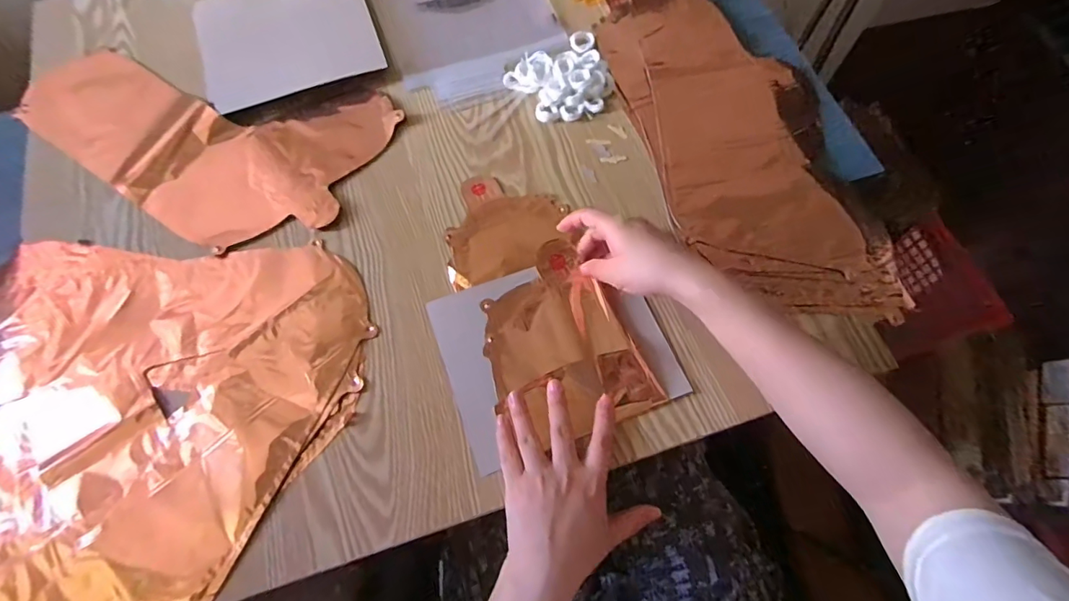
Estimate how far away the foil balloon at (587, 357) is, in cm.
44.0
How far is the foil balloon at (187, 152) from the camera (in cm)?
54.0
